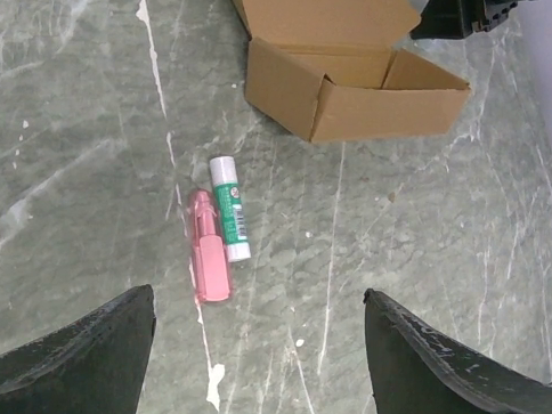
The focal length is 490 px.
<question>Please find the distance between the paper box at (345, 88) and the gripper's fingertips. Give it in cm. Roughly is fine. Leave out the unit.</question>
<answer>23</answer>
